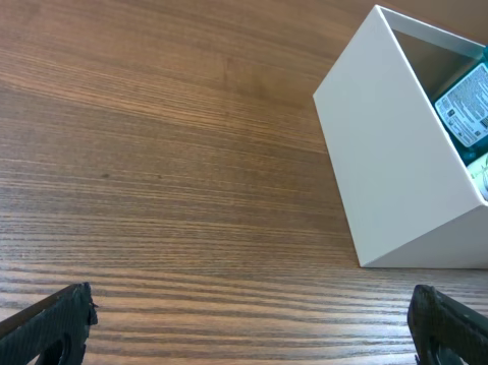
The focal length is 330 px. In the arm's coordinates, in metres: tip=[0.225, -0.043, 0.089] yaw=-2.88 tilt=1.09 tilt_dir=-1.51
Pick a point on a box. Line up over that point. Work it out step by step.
Box: pixel (425, 223)
Spot straight below the gripper: (182, 347)
Gap right in the image ~ 0.123 m
Gap up in the image ~ 0.065 m
Image right, in the arm's axes = (cos(yaw), sin(yaw)) = (cos(-2.88), sin(-2.88)) = (-0.966, -0.259)
Image up, in the arm's axes = (-sin(yaw), cos(yaw)) = (0.259, -0.966)
Move = gap right * image right + gap up * image up = 0.123 * (-0.966, -0.259) + 0.065 * (0.259, -0.966) = (-0.102, -0.095) m
Target = tip + move = (0.225, -0.043) + (-0.102, -0.095) = (0.123, -0.138) m
Length of the move = sqrt((-0.102)**2 + (-0.095)**2) = 0.139 m
Lined up already (within 0.02 m)? 0.139 >= 0.02, so no
